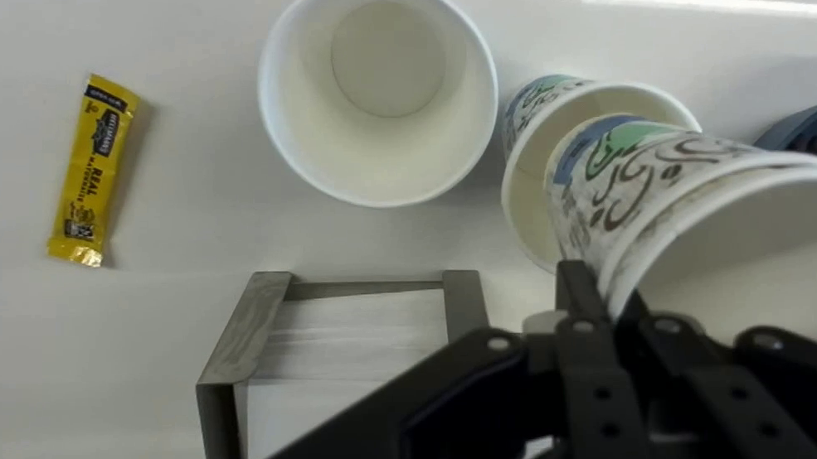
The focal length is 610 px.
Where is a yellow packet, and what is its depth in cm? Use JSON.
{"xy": [109, 101], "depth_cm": 31.8}
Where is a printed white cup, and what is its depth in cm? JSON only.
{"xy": [773, 240], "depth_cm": 18.1}
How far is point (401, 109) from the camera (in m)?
0.337
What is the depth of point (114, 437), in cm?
40.9
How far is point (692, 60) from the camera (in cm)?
34.7
